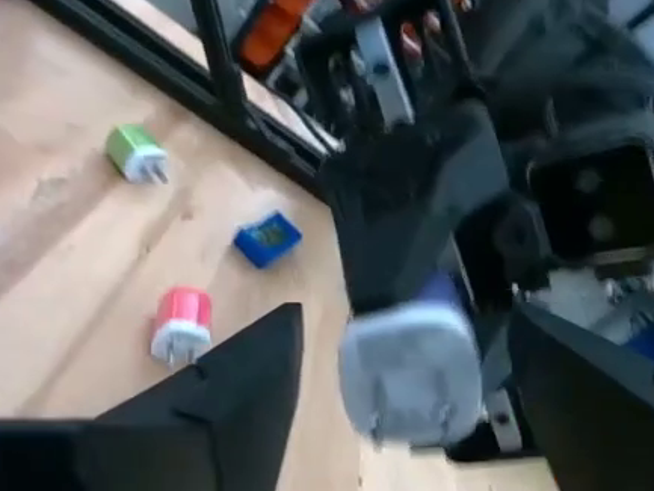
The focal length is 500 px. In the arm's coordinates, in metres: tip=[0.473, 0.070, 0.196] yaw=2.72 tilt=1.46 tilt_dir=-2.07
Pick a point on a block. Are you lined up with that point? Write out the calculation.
Block: at (404, 370)
Spot straight below the gripper: (411, 326)
Offset right in the image ≈ 0.001 m
Offset up in the image ≈ -0.008 m
Image right, in the arm's axes = (cos(yaw), sin(yaw)) = (cos(2.72), sin(2.72)) = (-0.912, 0.409)
Image up, in the arm's axes = (-sin(yaw), cos(yaw)) = (-0.409, -0.912)
Move = offset right × image right + offset up × image up = 0.001 × (-0.912, 0.409) + (-0.008) × (-0.409, -0.912) = (0.002, 0.008) m
New position = tip + move = (0.473, 0.070) + (0.002, 0.008) = (0.475, 0.078) m
Length of the move = √(0.002² + 0.008²) = 0.008 m
Lined up (within 0.02 m)? 0.008 < 0.02, so yes
